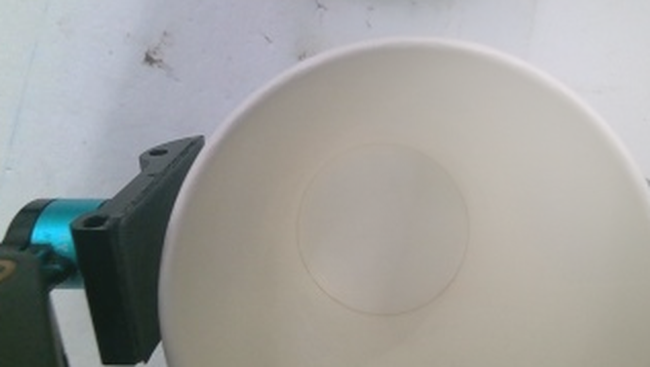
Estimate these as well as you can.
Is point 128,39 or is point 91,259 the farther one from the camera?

point 128,39

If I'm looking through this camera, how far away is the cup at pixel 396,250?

around 12.6 cm

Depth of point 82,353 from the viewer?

around 14.7 cm

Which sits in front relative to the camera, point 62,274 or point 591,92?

point 62,274

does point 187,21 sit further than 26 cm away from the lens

no

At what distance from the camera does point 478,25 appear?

around 14.2 cm

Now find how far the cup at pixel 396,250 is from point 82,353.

around 10.6 cm

